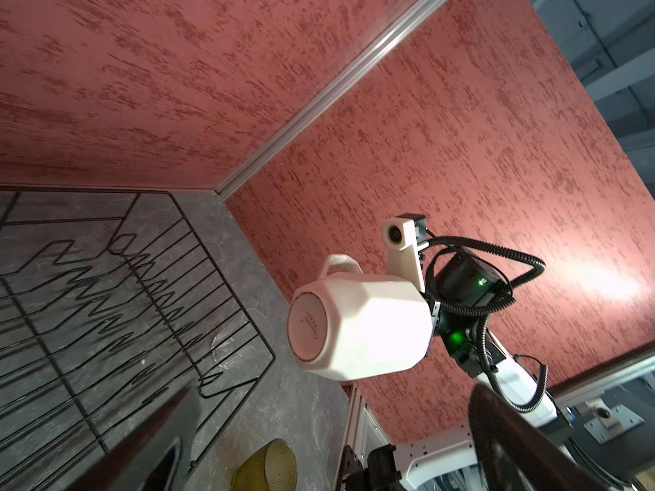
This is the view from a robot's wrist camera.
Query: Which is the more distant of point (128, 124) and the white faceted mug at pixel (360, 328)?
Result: point (128, 124)
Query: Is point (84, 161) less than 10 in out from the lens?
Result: no
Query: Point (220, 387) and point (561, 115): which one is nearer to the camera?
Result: point (220, 387)
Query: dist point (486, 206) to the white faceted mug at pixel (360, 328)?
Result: 27.9 in
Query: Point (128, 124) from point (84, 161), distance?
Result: 3.8 in
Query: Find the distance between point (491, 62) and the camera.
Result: 27.1 in
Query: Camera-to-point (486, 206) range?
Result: 29.3 in
